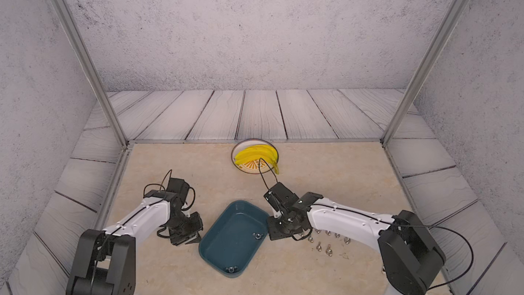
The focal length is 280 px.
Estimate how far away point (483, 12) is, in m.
0.766
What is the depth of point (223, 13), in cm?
87.1
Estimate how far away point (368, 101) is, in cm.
112.6
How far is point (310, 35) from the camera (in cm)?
92.1
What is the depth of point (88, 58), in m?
0.958
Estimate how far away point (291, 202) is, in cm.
72.1
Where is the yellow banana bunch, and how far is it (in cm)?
(267, 153), 111.9 cm
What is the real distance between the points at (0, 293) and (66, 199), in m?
0.300
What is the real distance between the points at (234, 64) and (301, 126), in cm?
41.2
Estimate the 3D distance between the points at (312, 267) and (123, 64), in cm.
94.8
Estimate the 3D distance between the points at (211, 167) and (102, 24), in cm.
61.8
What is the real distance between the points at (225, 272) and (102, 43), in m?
0.855
